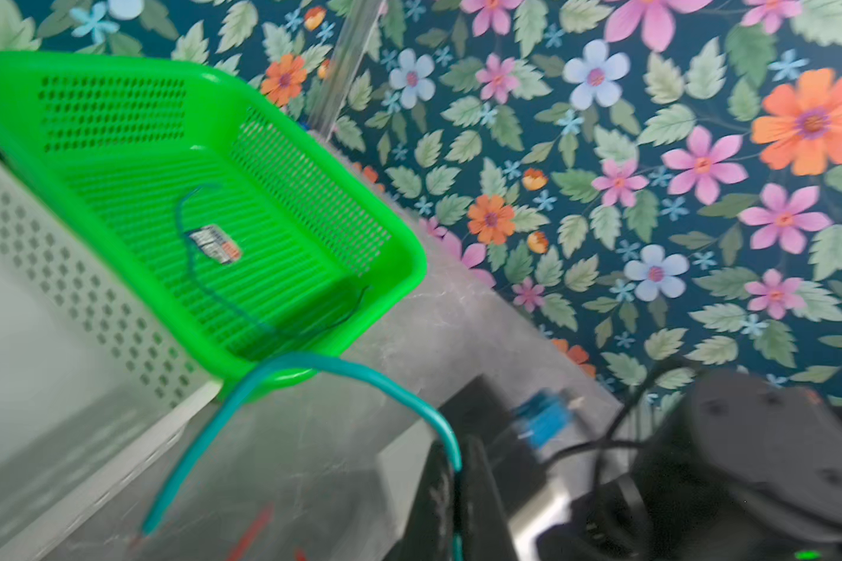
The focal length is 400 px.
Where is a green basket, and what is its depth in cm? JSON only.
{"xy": [149, 146], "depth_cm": 46.7}
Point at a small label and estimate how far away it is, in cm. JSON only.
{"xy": [216, 244], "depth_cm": 42.8}
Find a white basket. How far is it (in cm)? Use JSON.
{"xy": [62, 389], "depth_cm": 27.9}
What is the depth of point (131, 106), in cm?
43.4
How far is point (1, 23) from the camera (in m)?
0.343
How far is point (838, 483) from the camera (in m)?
0.142
